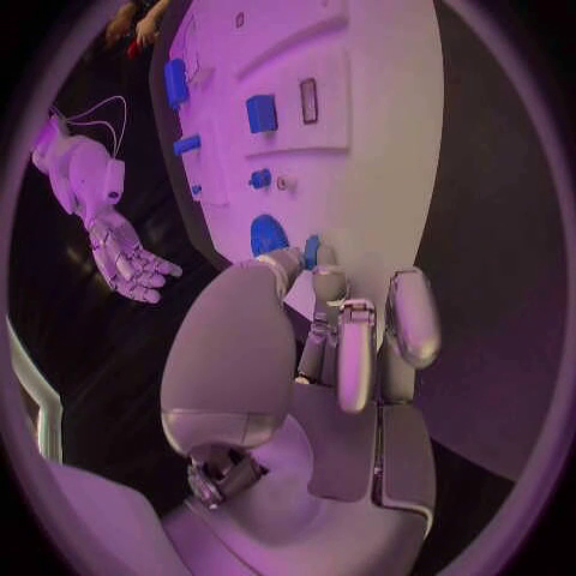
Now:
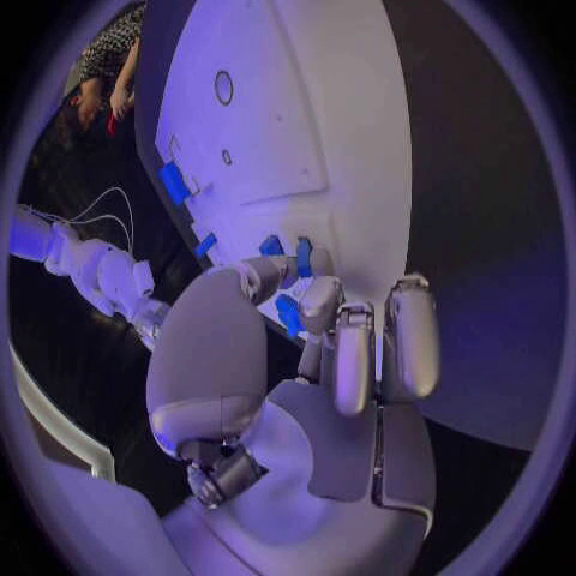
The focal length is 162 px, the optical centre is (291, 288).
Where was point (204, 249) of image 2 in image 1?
[181, 149]
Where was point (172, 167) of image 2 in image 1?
[177, 63]
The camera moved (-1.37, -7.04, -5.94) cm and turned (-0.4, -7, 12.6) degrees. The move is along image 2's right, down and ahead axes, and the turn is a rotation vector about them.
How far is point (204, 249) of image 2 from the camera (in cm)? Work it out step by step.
Same point in image 1: (181, 149)
Lens distortion: too large to triangulate
Estimated depth ≈ 23.6 cm
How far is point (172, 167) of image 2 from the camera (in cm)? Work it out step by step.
Same point in image 1: (177, 63)
Lens distortion: too large to triangulate
Estimated depth ≈ 19.6 cm
